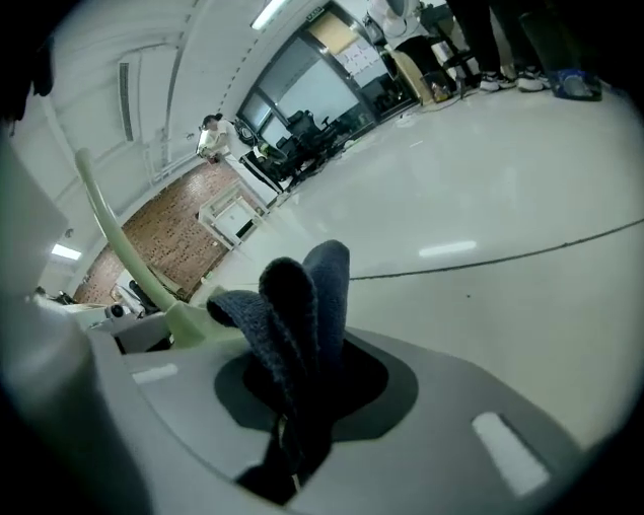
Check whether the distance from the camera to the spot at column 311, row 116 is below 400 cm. yes
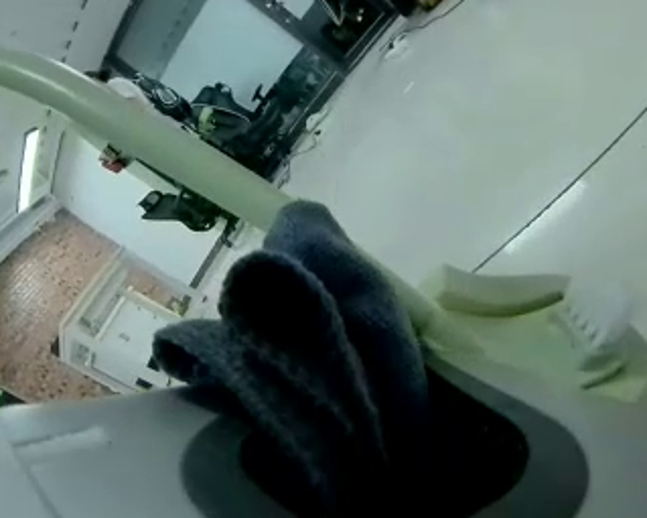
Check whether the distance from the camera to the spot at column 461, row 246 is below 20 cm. no
